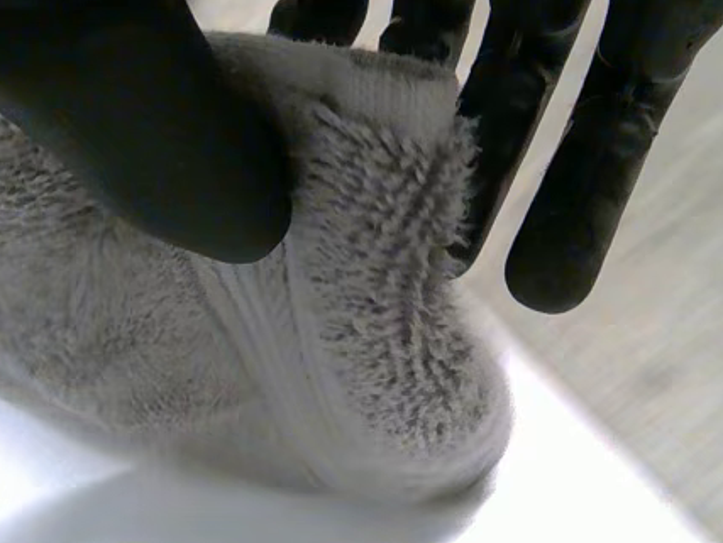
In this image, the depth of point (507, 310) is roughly 657mm.
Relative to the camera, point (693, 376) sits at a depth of 560mm.
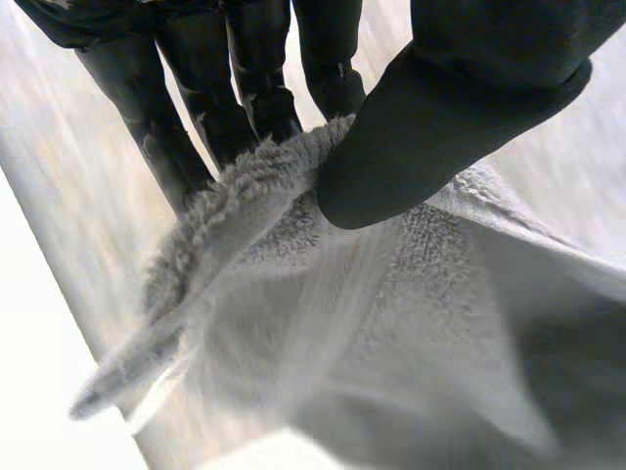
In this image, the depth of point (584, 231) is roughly 630mm.
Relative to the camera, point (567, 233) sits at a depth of 629mm.
